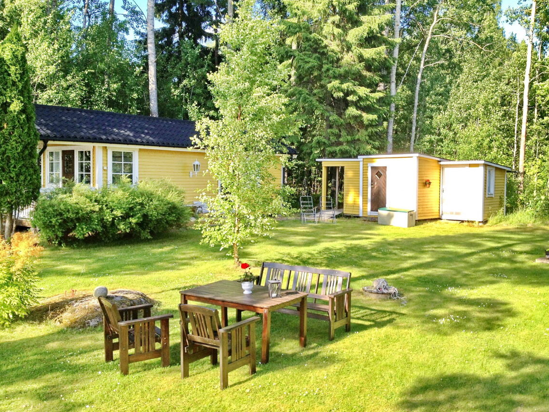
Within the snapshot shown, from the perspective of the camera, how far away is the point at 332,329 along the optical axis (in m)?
5.91

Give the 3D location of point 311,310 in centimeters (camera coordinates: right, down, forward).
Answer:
(54, 152, 719)

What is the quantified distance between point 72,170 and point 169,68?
518 inches

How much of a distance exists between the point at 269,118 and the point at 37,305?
512 cm

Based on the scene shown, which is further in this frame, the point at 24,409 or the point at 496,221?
the point at 496,221

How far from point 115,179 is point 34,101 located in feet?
32.5

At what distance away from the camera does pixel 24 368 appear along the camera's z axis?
5.11m

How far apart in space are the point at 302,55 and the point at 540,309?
1875 centimetres

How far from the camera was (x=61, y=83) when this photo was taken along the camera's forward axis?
2271 centimetres

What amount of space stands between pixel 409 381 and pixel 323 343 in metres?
1.28

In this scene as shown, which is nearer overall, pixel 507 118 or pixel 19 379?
pixel 19 379

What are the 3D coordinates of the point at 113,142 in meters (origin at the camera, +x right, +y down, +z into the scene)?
(-5.09, -2.01, 15.67)

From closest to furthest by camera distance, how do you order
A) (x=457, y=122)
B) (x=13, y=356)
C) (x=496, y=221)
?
(x=13, y=356) < (x=496, y=221) < (x=457, y=122)

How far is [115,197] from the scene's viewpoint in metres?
12.1

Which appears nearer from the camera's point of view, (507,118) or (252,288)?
(252,288)

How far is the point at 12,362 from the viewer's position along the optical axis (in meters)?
5.28

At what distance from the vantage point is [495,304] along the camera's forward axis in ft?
24.6

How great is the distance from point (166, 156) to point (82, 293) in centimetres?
1061

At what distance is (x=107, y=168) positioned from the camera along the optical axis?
15998 millimetres

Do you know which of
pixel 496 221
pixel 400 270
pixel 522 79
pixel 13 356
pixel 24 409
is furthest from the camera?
pixel 522 79

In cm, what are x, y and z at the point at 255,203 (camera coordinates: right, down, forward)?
(-35, -5, 927)

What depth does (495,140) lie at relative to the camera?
2289 centimetres

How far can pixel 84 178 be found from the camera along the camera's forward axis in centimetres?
1613
